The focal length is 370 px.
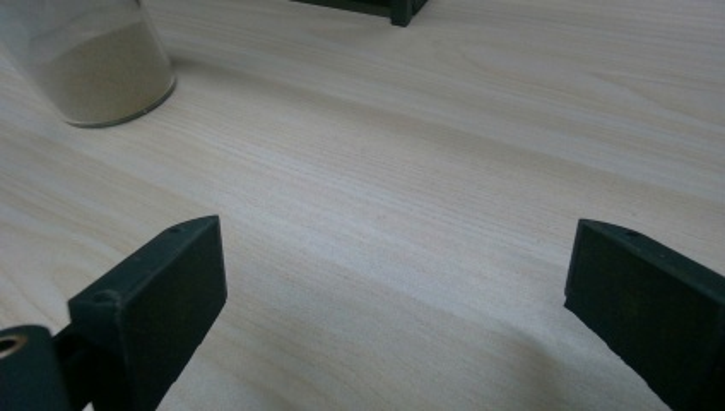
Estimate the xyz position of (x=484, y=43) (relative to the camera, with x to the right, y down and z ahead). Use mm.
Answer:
(92, -121, 278)

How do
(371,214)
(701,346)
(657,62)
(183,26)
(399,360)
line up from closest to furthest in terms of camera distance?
(701,346) < (399,360) < (371,214) < (657,62) < (183,26)

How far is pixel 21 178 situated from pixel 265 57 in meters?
0.174

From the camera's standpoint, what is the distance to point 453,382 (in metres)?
0.130

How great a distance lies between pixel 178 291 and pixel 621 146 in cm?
22.3

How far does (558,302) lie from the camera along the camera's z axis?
14.6 centimetres

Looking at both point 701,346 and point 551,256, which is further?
point 551,256

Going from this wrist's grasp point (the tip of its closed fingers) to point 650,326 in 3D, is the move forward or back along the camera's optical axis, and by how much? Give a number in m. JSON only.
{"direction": "back", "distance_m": 0.039}

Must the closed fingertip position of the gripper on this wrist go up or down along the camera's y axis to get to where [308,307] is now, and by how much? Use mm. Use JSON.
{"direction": "down", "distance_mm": 35}

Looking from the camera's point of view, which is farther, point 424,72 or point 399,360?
point 424,72

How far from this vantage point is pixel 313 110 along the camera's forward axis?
0.238 m

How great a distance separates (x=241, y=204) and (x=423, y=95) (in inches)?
5.26

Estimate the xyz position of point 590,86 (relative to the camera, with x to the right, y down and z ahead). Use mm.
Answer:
(146, -76, 235)

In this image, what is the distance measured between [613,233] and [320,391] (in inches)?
4.10

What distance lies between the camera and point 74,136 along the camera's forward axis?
9.41 inches

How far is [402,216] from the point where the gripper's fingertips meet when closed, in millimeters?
68

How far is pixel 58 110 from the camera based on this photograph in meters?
0.235

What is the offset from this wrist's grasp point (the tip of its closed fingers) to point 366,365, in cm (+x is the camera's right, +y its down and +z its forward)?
(-0.7, 5.2, 2.3)

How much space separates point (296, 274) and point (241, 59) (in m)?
0.202

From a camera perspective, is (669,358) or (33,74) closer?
(669,358)

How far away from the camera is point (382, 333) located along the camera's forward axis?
0.143 m

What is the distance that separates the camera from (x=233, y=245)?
0.175 metres

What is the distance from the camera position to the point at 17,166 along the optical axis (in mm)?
223

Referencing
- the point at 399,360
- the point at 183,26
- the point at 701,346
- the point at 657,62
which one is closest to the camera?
the point at 701,346

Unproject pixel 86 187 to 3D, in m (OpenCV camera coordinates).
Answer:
(-0.155, -0.010, 0.207)

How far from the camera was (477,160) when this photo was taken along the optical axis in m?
0.200

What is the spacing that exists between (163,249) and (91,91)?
0.700 ft
